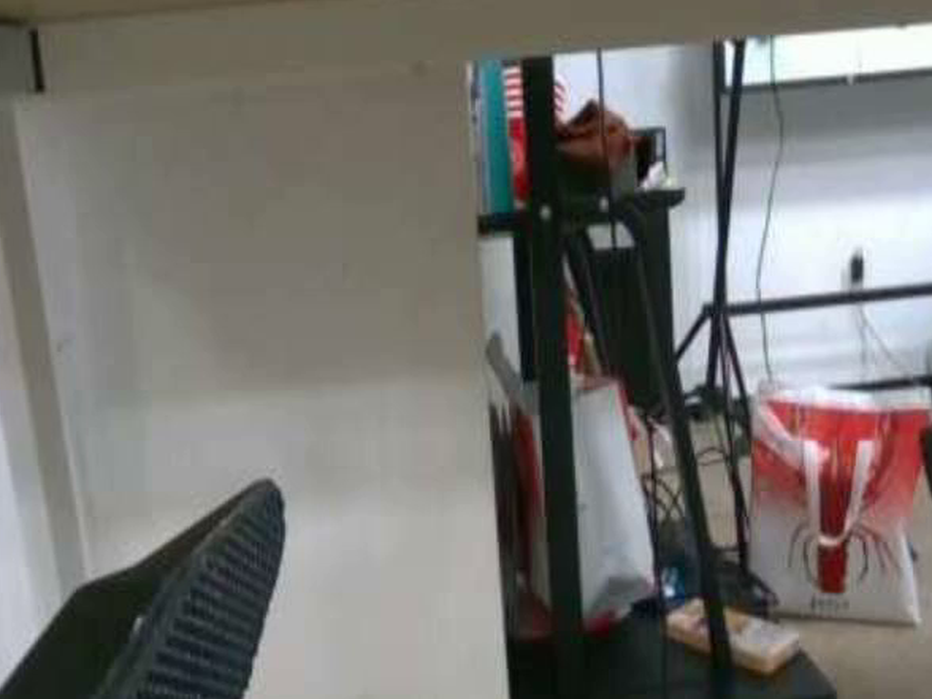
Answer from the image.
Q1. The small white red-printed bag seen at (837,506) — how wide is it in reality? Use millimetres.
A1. 265 mm

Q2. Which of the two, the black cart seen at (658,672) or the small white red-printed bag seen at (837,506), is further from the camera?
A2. the small white red-printed bag

